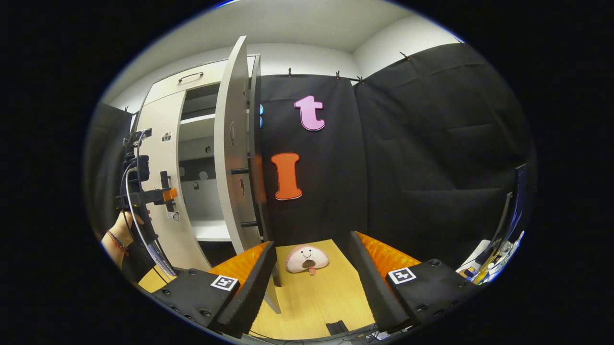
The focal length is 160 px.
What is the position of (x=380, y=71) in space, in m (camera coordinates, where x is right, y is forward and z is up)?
(0.340, 0.496, 0.555)

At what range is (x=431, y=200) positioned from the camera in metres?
0.415

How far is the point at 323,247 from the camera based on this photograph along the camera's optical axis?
541mm

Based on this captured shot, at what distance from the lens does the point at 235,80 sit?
5.53 inches

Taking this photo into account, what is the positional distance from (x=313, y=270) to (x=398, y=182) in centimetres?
49.1

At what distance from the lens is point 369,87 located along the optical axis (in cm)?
59.7

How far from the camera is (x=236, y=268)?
8.4cm

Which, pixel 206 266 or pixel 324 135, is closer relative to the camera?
pixel 206 266

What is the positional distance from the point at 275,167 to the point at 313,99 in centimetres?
37.6

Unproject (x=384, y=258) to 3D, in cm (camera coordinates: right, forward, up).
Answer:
(5.5, 8.5, -6.7)

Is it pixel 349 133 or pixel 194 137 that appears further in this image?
pixel 349 133

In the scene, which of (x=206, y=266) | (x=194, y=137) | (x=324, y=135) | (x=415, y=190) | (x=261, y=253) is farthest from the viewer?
(x=324, y=135)

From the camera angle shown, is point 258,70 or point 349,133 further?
point 349,133

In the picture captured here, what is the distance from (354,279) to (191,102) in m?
0.755

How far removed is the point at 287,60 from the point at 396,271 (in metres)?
1.197

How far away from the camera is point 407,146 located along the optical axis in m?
0.496

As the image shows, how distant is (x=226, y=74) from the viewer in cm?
11.2

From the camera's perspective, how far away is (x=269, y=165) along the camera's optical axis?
1.858 feet

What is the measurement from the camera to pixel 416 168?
1.549ft

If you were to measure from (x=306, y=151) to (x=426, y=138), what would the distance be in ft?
1.533

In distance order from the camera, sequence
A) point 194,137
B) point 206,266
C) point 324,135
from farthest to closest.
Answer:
1. point 324,135
2. point 194,137
3. point 206,266

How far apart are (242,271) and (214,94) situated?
0.433 meters

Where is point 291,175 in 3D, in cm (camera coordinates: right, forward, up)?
(-6.2, 58.6, 0.5)
